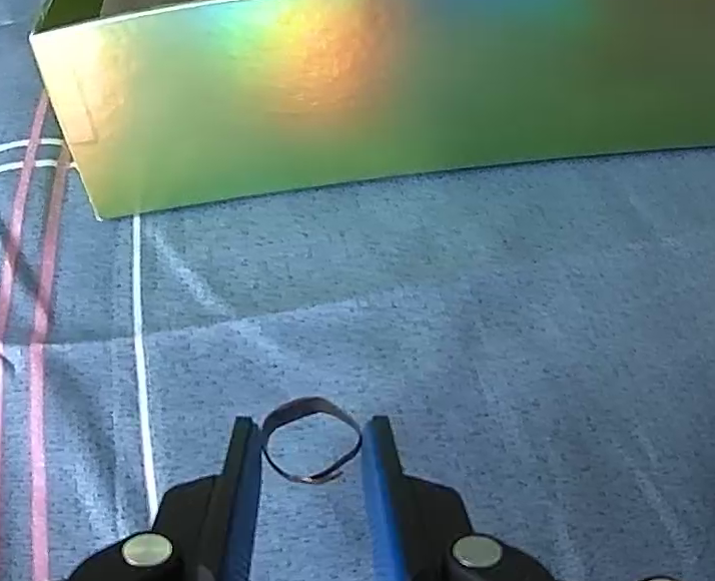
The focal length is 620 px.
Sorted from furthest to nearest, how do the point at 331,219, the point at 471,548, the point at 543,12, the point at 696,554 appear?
the point at 331,219, the point at 543,12, the point at 696,554, the point at 471,548

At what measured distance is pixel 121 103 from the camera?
157mm

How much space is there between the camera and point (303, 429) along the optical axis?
151 mm

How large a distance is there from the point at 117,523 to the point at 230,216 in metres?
0.10

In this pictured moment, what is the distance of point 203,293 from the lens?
6.92 inches

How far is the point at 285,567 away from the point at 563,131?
16.2cm

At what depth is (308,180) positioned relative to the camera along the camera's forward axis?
19.6 cm

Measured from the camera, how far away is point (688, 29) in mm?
170

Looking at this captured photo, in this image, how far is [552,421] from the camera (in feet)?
0.50

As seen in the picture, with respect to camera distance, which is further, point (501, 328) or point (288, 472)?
point (501, 328)

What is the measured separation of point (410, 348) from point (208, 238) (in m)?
0.07

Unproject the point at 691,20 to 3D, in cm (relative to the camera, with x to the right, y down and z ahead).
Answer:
(11.2, -8.7, 16.7)

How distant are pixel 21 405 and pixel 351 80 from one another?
0.429ft

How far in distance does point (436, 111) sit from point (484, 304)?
60 millimetres

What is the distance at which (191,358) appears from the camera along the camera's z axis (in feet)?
0.53

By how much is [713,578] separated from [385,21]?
16.8cm

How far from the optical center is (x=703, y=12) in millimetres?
165

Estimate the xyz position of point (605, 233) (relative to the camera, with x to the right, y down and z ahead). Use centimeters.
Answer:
(8.2, -1.8, 19.2)

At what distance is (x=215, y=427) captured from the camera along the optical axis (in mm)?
150

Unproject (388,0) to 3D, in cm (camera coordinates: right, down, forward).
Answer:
(0.9, -7.5, 14.8)

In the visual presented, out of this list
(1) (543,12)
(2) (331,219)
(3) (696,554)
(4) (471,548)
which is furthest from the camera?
(2) (331,219)

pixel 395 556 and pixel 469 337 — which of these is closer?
pixel 395 556

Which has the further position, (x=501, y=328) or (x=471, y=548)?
(x=501, y=328)
